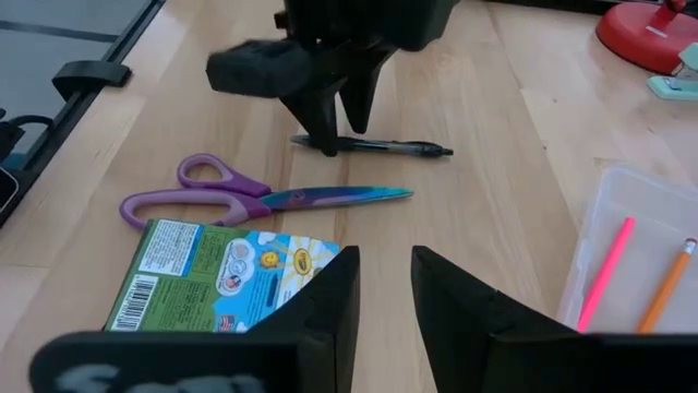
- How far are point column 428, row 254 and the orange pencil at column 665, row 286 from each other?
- around 10.5 in
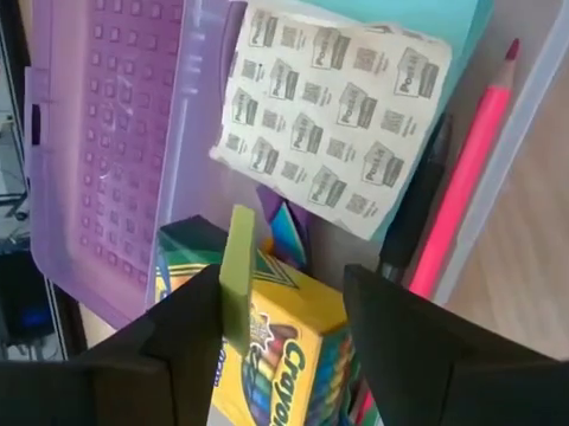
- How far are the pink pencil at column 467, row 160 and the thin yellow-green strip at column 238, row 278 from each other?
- around 3.3 in
